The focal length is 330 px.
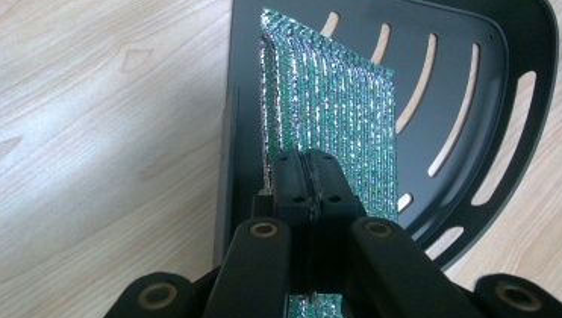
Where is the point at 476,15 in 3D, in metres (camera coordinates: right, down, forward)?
(0.154, -0.113, 0.265)

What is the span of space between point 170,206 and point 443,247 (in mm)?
169

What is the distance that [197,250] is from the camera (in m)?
0.18

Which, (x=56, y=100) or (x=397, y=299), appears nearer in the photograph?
(x=397, y=299)

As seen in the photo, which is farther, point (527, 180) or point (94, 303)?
point (527, 180)

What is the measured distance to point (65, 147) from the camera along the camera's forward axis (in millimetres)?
173

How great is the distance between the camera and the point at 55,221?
167 mm

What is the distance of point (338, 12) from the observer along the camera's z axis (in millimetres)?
231

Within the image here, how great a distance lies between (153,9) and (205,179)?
10.6 cm

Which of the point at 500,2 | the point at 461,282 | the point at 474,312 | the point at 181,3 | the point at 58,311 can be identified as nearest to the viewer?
the point at 474,312

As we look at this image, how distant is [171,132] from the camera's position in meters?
0.19

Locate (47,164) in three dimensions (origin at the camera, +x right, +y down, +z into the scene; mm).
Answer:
(-124, 3, 169)

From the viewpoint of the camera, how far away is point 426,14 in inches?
9.93

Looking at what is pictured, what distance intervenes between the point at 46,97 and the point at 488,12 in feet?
1.03

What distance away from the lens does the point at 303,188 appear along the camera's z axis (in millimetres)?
90

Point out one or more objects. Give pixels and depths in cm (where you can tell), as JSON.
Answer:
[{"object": "dark fan-shaped tray", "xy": [480, 99], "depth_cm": 25.7}, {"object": "glittery green sheet", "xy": [334, 127]}]

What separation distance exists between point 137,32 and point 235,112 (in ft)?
0.24

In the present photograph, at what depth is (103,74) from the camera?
183 mm
